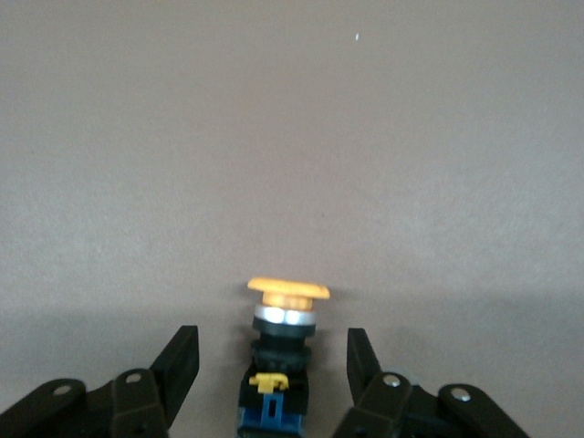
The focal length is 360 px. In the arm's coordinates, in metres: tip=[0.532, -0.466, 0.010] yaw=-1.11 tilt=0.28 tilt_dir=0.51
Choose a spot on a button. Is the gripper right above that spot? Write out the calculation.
Button: at (278, 366)
Going straight down, the gripper lands at: (272, 356)
Gap right in the picture ≈ 0.004 m
Gap up in the picture ≈ -0.002 m
Picture right, in the arm's axes = (cos(yaw), sin(yaw)) = (cos(-1.11), sin(-1.11)) = (0.445, -0.896)
Picture up, in the arm's axes = (-sin(yaw), cos(yaw)) = (0.896, 0.445)
Move = gap right × picture right + gap up × picture up = 0.004 × (0.445, -0.896) + (-0.002) × (0.896, 0.445) = (0.000, -0.004) m
Target = tip + move = (0.532, -0.466) + (0.000, -0.004) = (0.532, -0.470) m
Distance to move = √(0.000² + (-0.004)²) = 0.004 m
Lined up (within 0.02 m)? 0.004 < 0.02, so yes
